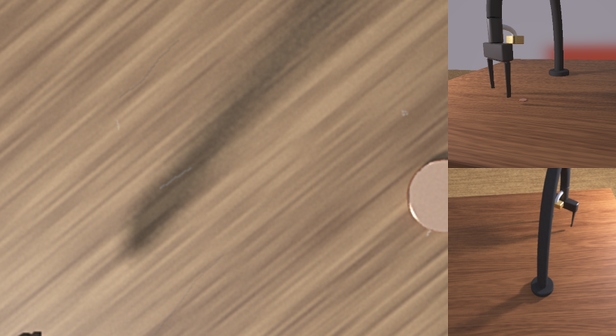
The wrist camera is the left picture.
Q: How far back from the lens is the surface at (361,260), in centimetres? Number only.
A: 15.1
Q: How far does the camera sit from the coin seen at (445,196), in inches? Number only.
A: 5.8
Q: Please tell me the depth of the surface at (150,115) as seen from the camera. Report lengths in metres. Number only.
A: 0.152
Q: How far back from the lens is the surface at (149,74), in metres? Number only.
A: 0.151
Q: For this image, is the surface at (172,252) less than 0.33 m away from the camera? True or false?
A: True.
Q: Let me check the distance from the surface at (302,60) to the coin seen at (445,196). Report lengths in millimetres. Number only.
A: 57
